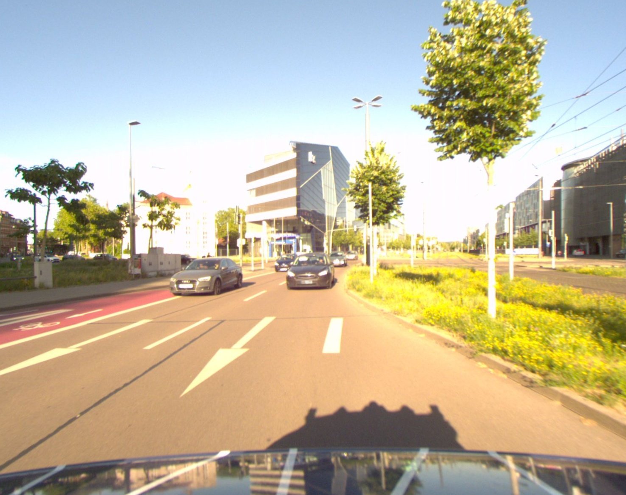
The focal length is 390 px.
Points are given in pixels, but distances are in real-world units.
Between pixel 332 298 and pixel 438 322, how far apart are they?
20.9 ft

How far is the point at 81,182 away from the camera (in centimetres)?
1906

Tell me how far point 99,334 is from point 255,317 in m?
3.61

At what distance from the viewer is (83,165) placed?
17857 millimetres

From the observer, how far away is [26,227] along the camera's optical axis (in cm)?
4820

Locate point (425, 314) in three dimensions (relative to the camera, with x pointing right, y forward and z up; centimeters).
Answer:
(246, 869, -150)

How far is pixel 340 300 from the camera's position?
40.9 ft

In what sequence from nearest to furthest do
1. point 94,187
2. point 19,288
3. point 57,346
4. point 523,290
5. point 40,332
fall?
point 57,346
point 40,332
point 523,290
point 19,288
point 94,187

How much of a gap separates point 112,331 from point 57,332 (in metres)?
1.30

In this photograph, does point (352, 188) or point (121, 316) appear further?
point (352, 188)

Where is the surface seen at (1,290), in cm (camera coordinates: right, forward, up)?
(-1263, 1494, -172)

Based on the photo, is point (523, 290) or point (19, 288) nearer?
point (523, 290)

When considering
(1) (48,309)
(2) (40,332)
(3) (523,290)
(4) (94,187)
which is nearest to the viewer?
(2) (40,332)

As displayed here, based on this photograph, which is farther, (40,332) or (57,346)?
(40,332)

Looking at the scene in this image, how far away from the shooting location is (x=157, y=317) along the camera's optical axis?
1010 centimetres

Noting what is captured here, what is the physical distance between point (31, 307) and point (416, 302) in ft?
39.1

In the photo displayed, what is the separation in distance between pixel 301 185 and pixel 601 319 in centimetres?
6644

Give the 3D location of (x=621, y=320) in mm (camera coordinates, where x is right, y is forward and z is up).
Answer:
(6498, 8532, -1555)

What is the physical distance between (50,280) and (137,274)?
511cm

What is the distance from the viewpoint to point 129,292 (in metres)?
16.0

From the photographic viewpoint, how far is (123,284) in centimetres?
1855

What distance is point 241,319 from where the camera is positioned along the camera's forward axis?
959cm

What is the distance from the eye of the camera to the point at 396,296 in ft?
36.6
